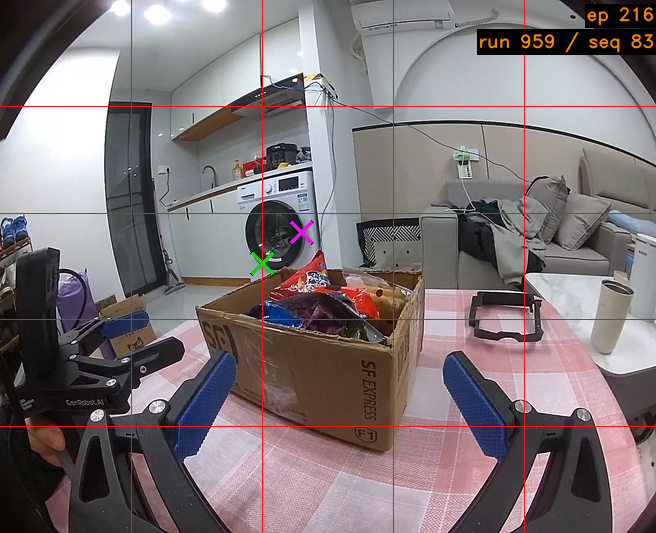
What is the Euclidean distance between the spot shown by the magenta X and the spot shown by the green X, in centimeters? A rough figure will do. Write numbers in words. forty-nine centimetres
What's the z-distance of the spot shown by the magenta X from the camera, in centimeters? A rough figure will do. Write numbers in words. one hundred ninety-eight centimetres
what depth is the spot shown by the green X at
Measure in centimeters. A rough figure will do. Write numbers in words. two hundred seventeen centimetres
